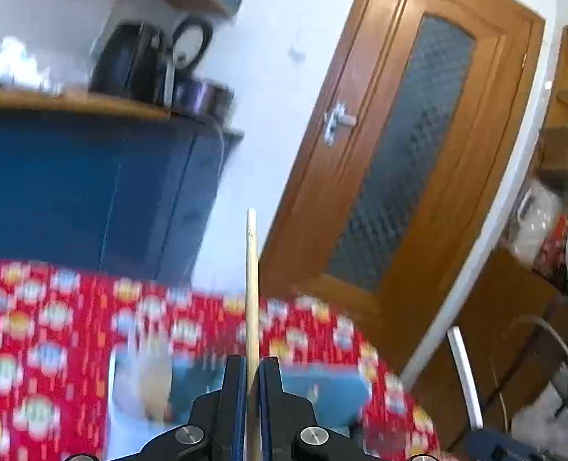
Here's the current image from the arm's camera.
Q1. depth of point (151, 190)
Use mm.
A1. ~1029 millimetres

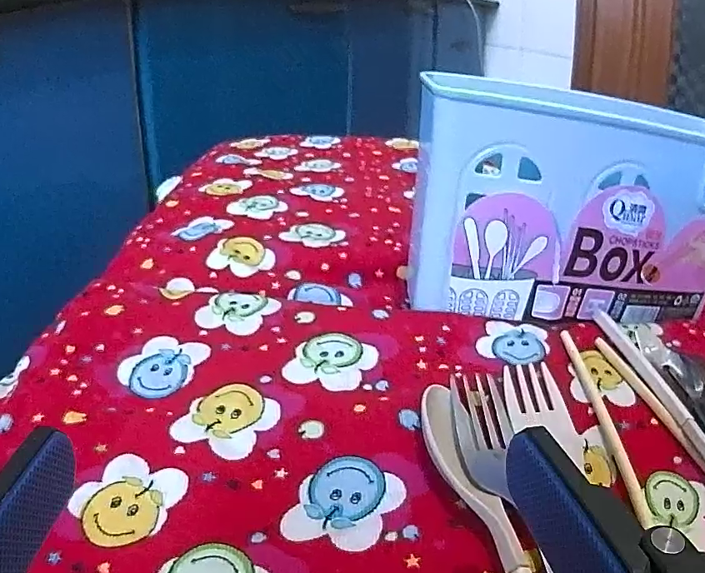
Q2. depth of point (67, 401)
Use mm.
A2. ~184 millimetres

